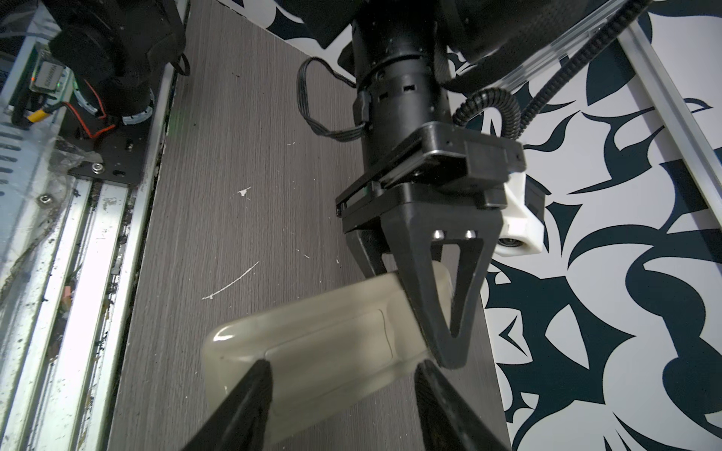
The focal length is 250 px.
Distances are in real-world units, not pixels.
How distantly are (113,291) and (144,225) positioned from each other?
2.88 inches

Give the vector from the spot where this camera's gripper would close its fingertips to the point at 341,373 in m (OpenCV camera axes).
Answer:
(0.000, 0.007, 0.013)

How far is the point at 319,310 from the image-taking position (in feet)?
0.36

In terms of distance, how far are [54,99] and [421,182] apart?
0.37 metres

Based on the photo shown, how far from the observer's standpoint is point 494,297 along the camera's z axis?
661 mm

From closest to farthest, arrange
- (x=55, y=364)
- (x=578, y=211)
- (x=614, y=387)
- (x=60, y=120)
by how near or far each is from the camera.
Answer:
1. (x=55, y=364)
2. (x=60, y=120)
3. (x=614, y=387)
4. (x=578, y=211)

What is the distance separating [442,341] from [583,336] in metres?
0.62

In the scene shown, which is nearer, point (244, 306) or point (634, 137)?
point (244, 306)

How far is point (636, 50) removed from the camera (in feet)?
1.61

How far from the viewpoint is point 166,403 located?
0.26 meters

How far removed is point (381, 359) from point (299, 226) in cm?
30.5

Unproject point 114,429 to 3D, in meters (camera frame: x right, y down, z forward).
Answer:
(-0.211, 0.173, 0.231)

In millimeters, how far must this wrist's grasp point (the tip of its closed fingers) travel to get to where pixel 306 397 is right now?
20

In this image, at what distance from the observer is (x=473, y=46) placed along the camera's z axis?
0.439 feet

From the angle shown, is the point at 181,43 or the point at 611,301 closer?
the point at 181,43

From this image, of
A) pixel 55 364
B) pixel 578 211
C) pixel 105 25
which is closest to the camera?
pixel 105 25

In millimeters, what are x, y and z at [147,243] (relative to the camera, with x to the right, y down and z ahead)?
(-221, 16, 284)

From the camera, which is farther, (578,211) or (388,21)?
(578,211)

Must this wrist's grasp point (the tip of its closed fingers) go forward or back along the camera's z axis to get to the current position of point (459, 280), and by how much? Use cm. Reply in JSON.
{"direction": "forward", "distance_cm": 4.4}

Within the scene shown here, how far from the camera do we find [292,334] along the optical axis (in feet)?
0.34

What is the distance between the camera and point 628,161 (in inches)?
19.79

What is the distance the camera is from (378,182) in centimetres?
13.8

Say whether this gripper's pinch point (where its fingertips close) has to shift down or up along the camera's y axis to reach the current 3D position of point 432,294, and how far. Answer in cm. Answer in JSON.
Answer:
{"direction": "up", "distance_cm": 2.1}

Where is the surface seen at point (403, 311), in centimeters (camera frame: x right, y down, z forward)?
(2.9, 3.9, 12.6)

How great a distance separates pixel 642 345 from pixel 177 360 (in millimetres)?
747

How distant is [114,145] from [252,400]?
0.34 m

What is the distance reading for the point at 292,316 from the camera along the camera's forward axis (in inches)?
4.21
